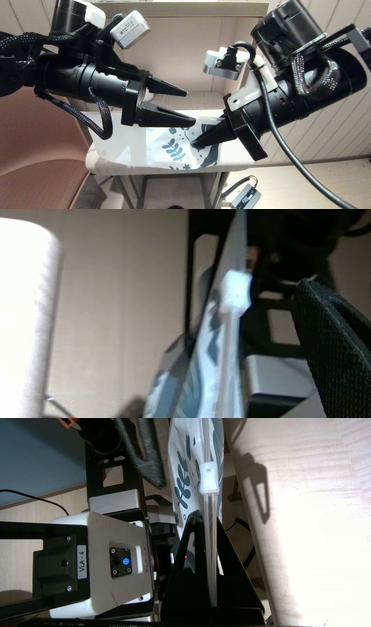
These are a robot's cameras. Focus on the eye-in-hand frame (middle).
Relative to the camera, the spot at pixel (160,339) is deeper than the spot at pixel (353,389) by 117.0cm.
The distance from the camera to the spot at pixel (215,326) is 13.9cm.
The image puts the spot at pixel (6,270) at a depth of 33.8cm.
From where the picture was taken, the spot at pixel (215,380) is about 13.1cm away.
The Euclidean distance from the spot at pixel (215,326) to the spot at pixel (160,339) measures 113.9cm.
